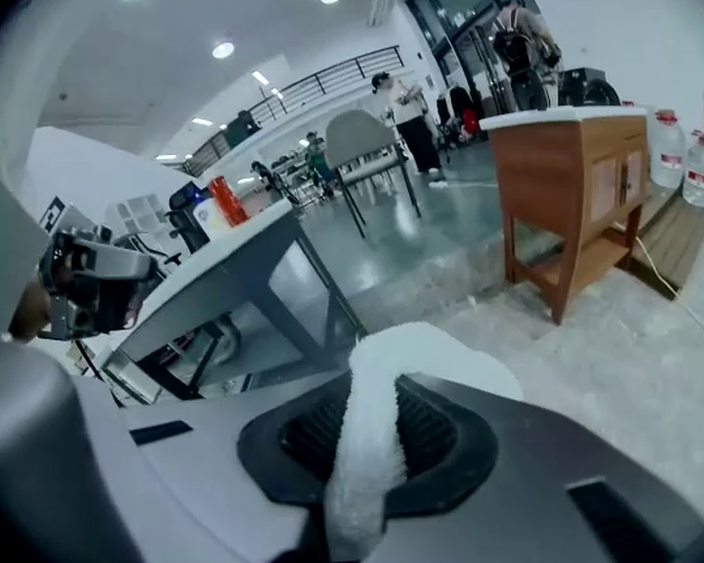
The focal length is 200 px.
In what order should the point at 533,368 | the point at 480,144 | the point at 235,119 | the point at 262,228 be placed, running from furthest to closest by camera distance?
the point at 235,119, the point at 480,144, the point at 533,368, the point at 262,228

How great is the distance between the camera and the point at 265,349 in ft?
2.080

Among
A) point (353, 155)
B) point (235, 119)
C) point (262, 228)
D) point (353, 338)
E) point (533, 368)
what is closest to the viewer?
point (262, 228)

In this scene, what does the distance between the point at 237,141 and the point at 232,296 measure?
7105 millimetres

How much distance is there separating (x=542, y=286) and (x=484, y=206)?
2.072ft

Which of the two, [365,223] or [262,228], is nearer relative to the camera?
[262,228]

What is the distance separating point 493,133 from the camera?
0.485 meters

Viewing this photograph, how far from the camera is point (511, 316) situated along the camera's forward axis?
27.82 inches

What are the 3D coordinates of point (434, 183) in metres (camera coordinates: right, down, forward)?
(0.829, -1.006, 1.748)

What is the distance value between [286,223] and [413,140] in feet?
8.481

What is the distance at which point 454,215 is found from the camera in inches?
42.14

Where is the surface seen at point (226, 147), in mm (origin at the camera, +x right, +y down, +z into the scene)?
(-4068, -4115, 4943)

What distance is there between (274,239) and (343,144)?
0.924 metres

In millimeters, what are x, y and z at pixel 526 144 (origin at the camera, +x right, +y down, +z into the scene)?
(518, -419, 378)

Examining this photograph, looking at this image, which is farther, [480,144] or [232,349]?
[480,144]

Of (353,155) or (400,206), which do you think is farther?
(400,206)

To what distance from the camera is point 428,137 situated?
2136 mm

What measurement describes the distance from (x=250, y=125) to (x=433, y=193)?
6.390m

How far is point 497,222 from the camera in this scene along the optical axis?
80.6cm

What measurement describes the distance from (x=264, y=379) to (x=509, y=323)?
1176 mm

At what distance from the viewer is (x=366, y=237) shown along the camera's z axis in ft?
4.579

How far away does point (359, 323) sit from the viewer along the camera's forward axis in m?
0.876

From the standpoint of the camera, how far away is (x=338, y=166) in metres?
1.142
